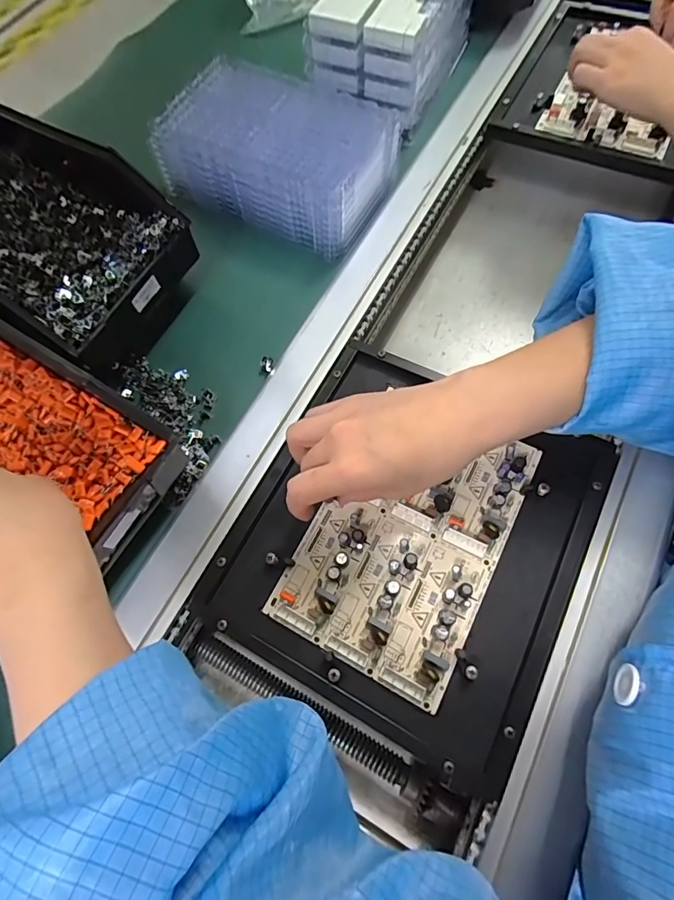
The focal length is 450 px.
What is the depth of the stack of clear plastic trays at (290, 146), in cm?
46.2
